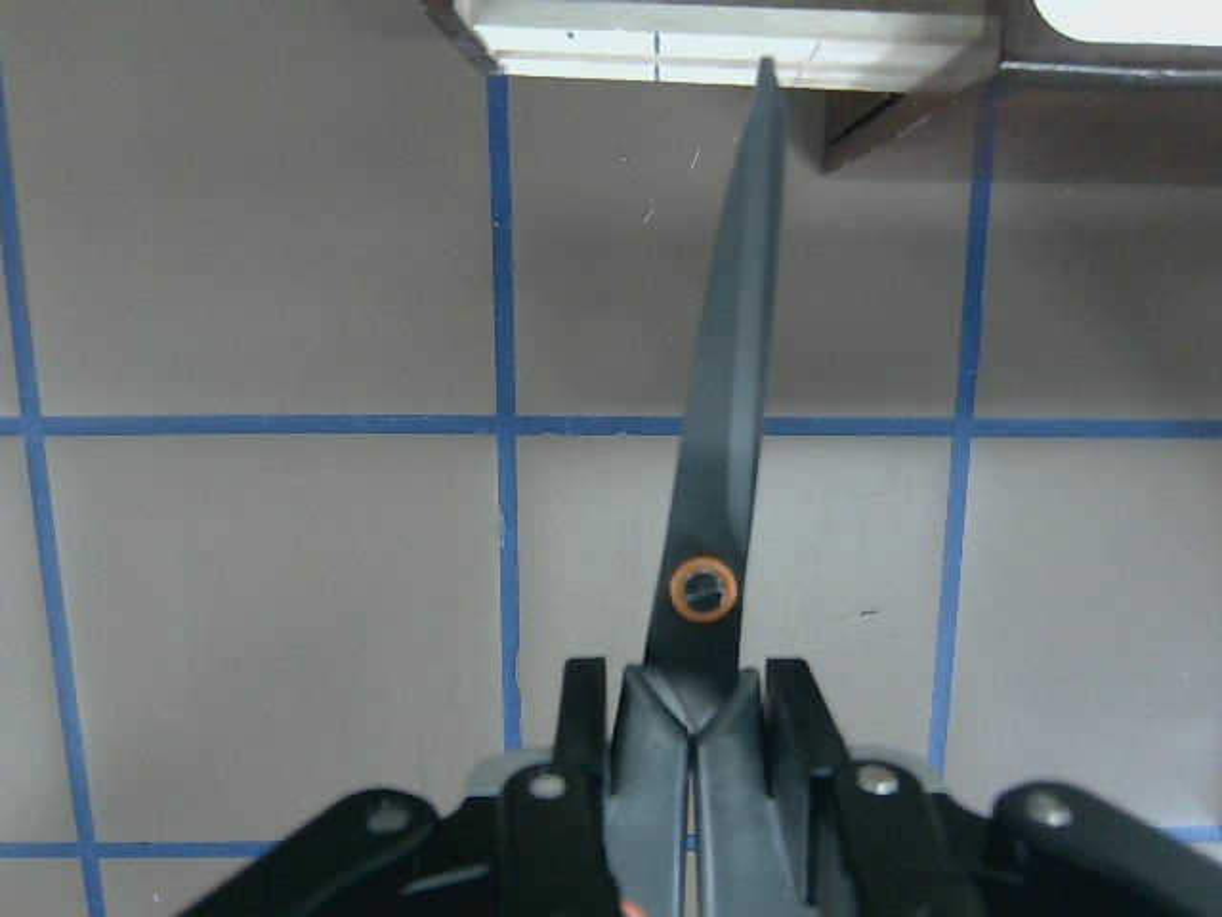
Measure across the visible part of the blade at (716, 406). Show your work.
True size ≈ 9.5 cm
Edge pixels: (685, 720), (744, 129)
Size in pixels = √((744 - 685)² + (720 - 129)²) = 594 px
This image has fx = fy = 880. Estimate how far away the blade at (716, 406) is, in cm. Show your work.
Depth = focal length × true size / size in pixels = 880 × 9.5 / 594 = 14.1 cm
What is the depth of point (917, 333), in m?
0.457
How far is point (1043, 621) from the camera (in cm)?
48.8
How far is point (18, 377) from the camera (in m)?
0.453
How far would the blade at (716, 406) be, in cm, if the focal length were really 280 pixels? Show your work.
Depth = focal length × true size / size in pixels = 280 × 9.5 / 594 = 4.5 cm
